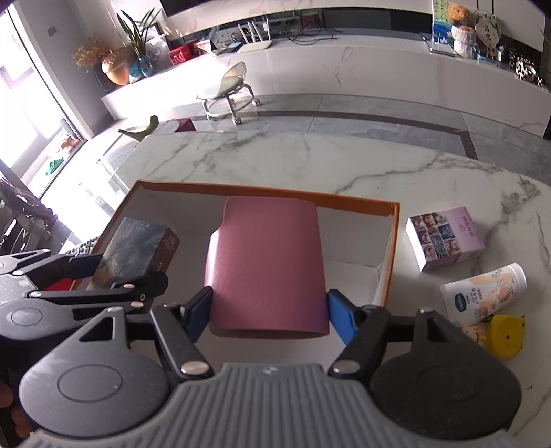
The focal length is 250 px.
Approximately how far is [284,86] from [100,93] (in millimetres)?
1862

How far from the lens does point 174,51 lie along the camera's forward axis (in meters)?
1.419

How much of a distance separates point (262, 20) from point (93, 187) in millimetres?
1539

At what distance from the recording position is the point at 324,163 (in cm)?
38.8

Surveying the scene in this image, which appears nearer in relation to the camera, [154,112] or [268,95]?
[268,95]

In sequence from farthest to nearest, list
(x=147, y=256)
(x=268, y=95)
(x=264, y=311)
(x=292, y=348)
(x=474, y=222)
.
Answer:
(x=268, y=95), (x=474, y=222), (x=292, y=348), (x=147, y=256), (x=264, y=311)

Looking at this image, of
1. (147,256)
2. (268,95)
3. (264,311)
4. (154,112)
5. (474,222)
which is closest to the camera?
(264,311)

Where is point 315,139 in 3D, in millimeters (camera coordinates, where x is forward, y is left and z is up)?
(426, -78, 162)

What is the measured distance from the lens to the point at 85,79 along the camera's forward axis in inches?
64.06

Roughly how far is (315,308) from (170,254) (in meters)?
0.128

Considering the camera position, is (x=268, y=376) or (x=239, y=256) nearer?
(x=268, y=376)

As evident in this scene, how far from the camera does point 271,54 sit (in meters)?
1.163

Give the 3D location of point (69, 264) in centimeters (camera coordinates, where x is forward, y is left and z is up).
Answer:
(15.6, 15.8, -2.5)

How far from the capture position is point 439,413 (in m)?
0.035

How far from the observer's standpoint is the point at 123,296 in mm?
128

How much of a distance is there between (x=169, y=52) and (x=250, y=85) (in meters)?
0.738

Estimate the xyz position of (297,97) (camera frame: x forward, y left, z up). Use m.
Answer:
(1.317, -0.149, 0.763)

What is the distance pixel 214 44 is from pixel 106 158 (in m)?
1.148

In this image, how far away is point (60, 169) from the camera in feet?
6.123

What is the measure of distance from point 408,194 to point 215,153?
350mm

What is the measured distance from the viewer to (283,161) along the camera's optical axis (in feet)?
1.344

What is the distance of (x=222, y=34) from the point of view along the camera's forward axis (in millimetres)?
1315

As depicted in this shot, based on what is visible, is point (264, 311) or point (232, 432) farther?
point (264, 311)
